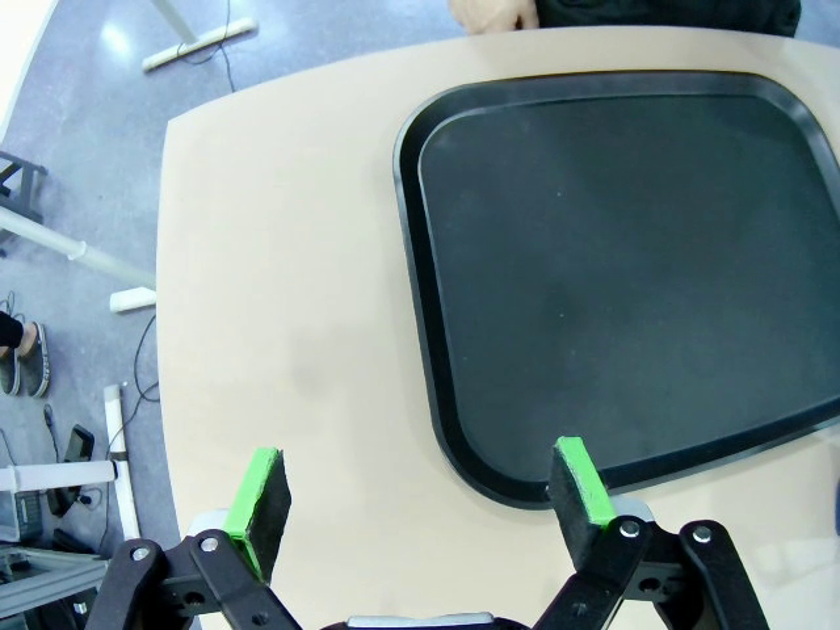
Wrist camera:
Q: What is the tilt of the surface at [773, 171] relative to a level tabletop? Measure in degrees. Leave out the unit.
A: 0
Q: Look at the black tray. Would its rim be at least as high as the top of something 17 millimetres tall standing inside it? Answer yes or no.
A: no
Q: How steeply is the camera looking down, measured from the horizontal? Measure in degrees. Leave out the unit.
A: 77
